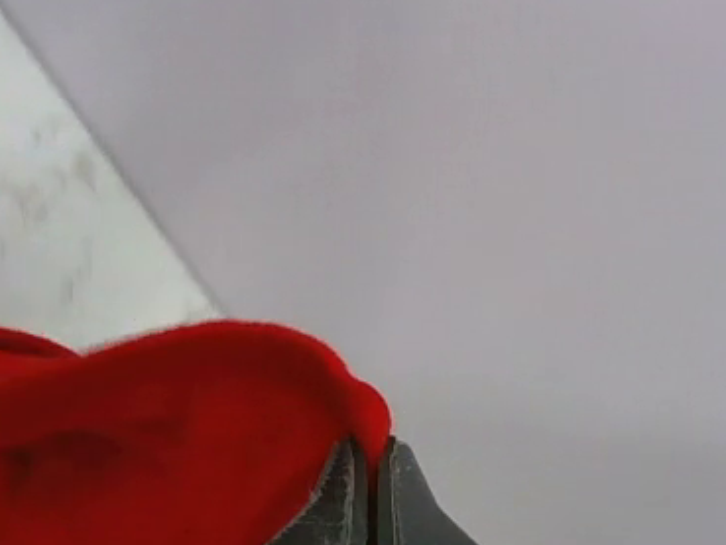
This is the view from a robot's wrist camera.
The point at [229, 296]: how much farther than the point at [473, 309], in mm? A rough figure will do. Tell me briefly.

128 millimeters more distance.

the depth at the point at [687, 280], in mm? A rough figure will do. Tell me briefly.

Somewhere near 491 millimeters.

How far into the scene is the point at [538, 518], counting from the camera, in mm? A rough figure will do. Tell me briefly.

Roughly 624 millimeters from the viewpoint.

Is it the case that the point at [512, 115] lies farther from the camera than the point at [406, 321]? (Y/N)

N

